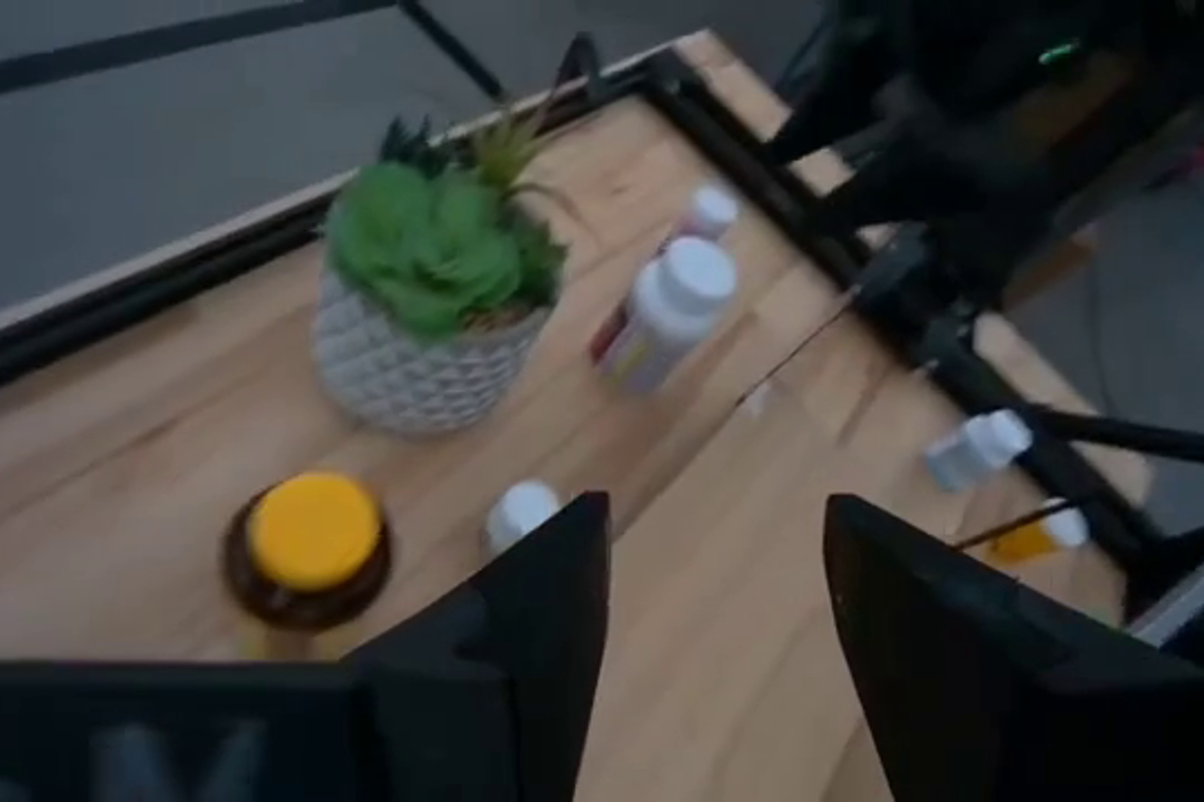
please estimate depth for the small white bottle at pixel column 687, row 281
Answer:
0.469 m.
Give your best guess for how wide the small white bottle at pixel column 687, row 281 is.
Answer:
0.062 m.
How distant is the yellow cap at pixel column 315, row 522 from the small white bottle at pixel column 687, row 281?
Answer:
0.268 m.
